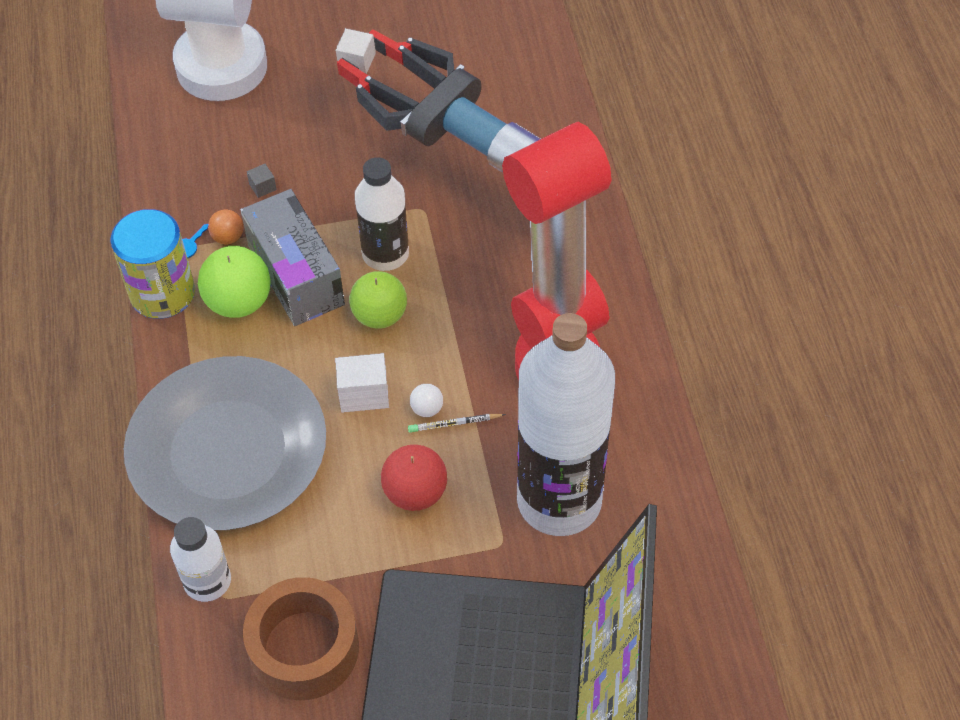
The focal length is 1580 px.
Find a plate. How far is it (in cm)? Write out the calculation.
Pixel: (225, 442)
Opposite edges: (125, 443), (325, 443)
Size in pixels = 325 - 125 = 200 px
Actual size ≈ 21.0 cm
Distance from the camera = focal length · actual size / size in pixels = 1580 · 21.0 / 200 = 165.9 cm
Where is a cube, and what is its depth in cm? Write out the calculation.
Pixel: (357, 49)
Opposite edges: (340, 40), (373, 56)
Size in pixels = √((373 - 340)² + (56 - 40)²) = 37 px
Actual size ≈ 4.2 cm
Distance from the camera = focal length · actual size / size in pixels = 1580 · 4.2 / 37 = 179.4 cm
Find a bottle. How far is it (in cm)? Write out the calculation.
Pixel: (381, 217)
Opposite edges: (357, 216), (405, 211)
Size in pixels = √((405 - 357)² + (216 - 211)²) = 48 px
Actual size ≈ 5.2 cm
Distance from the camera = focal length · actual size / size in pixels = 1580 · 5.2 / 48 = 171.2 cm
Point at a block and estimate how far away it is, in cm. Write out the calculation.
Pixel: (362, 382)
Opposite edges: (359, 356), (364, 409)
Size in pixels = √((364 - 359)² + (409 - 356)²) = 53 px
Actual size ≈ 5.8 cm
Distance from the camera = focal length · actual size / size in pixels = 1580 · 5.8 / 53 = 172.9 cm
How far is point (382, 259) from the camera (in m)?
1.782
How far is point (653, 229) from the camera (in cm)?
297.8
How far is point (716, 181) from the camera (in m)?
3.041
